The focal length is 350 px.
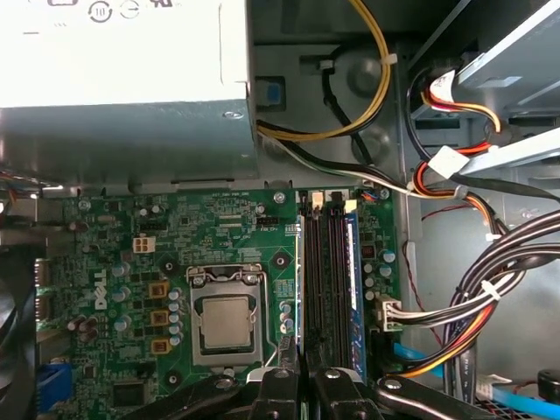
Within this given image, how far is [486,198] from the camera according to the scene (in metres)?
0.242

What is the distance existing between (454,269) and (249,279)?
0.152m

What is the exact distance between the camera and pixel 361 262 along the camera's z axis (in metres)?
0.232

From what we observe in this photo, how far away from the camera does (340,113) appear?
252 mm

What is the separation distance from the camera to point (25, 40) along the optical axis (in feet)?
0.315

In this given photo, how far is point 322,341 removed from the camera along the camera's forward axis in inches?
9.00

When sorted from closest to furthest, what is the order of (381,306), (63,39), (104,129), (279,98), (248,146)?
(63,39) < (104,129) < (248,146) < (381,306) < (279,98)

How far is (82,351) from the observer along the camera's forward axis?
0.229 meters

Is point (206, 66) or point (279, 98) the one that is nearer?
point (206, 66)

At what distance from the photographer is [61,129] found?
118mm

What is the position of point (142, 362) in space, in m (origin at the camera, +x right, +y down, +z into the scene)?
(-0.091, 0.099, 0.230)

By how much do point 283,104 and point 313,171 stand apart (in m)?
0.054

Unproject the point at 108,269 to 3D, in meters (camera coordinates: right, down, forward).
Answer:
(-0.115, 0.037, 0.233)

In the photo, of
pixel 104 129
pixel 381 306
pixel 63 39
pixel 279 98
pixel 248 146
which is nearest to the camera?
pixel 63 39

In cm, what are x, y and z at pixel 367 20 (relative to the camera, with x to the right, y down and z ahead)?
(4.5, -9.8, 17.4)

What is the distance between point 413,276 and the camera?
0.823 feet

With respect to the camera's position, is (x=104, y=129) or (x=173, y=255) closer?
(x=104, y=129)

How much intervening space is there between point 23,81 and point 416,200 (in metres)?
0.230

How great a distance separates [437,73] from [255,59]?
0.129m

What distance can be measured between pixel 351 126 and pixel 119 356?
211mm

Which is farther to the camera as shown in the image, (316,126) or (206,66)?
(316,126)

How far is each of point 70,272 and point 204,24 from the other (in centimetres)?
20.2

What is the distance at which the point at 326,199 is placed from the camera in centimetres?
23.3
